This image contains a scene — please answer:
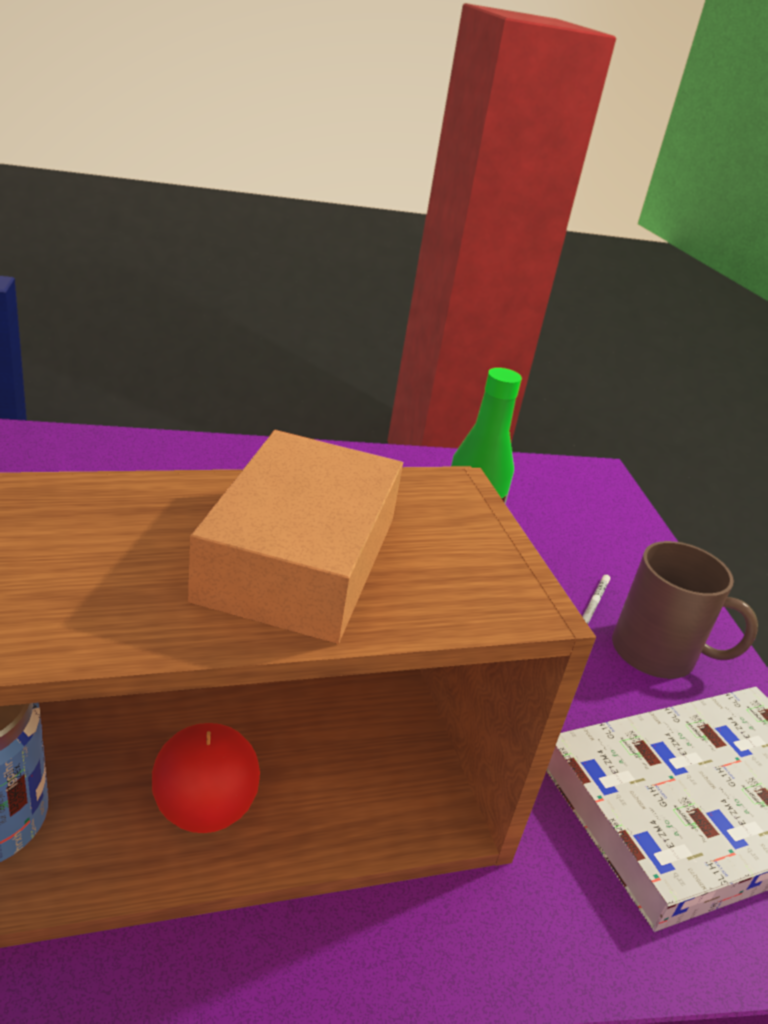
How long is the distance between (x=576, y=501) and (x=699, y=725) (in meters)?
0.398

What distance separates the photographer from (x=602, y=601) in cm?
90.8

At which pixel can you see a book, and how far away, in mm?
(675,801), 655 mm

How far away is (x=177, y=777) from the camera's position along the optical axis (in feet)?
1.836

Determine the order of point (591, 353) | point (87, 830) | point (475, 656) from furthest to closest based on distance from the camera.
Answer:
point (591, 353) → point (87, 830) → point (475, 656)

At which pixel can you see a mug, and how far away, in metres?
(674, 615), 0.782 metres

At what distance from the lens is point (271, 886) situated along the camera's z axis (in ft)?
1.862

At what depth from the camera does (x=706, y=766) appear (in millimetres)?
690

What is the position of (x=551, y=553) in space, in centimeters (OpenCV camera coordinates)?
(18.8, 4.7, 97.0)

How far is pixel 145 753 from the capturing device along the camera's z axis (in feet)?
2.105

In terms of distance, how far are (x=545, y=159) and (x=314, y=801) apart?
1.582 meters

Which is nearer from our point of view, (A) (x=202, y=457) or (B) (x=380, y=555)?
(B) (x=380, y=555)

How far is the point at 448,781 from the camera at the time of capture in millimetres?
662

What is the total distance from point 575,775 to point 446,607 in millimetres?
243

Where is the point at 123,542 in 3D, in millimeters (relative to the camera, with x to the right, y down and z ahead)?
(-156, 18, 517)

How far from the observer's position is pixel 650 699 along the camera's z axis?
793mm

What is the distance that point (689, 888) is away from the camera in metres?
0.593

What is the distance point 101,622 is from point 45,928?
212 millimetres

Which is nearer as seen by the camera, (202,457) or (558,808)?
(558,808)
